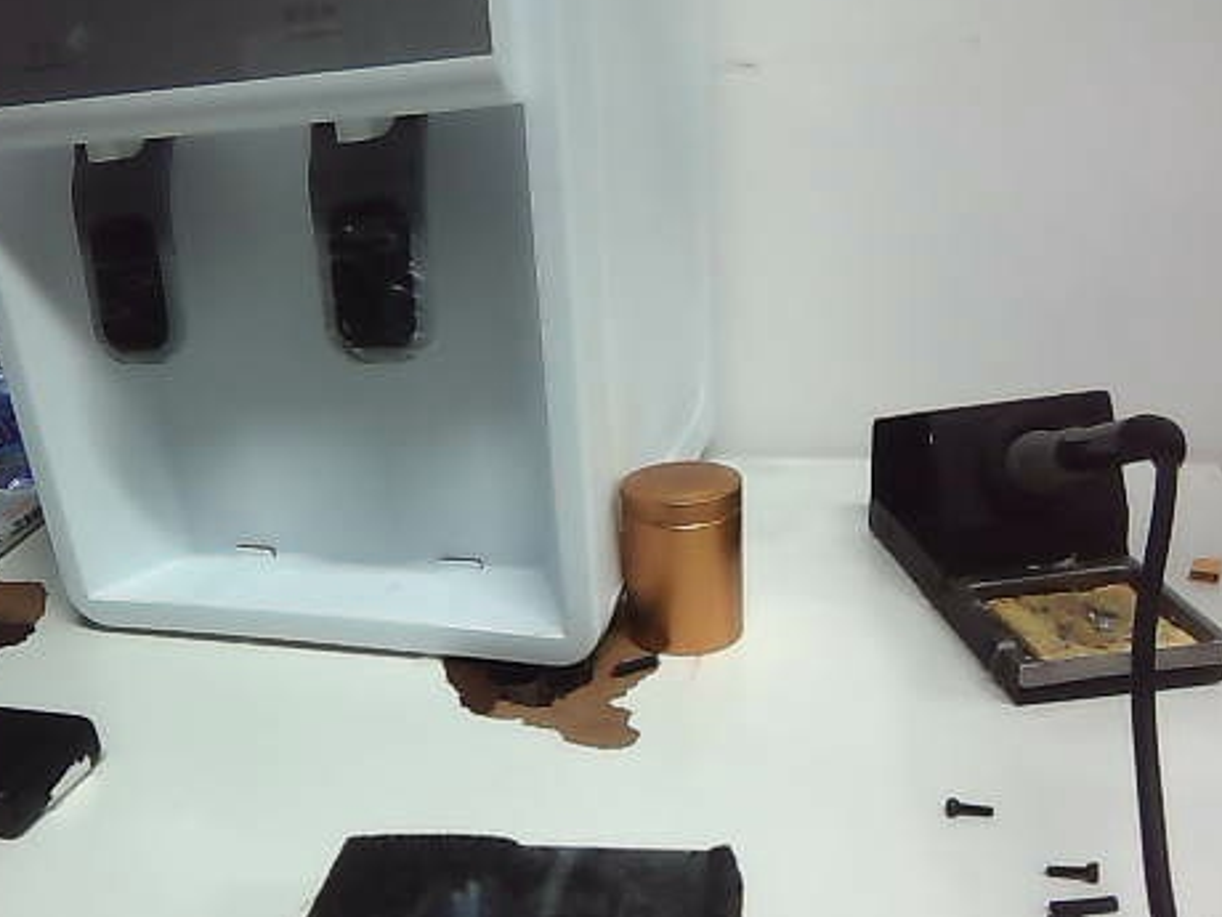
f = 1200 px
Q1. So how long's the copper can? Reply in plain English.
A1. Based on the photo, the length of the copper can is estimated at 7 cm.

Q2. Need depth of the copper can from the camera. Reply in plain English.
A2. The z-distance from the camera to the copper can is 45 cm.

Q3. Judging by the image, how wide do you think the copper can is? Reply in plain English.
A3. A grasp on the copper can requires a jaw opening of about 4 cm.

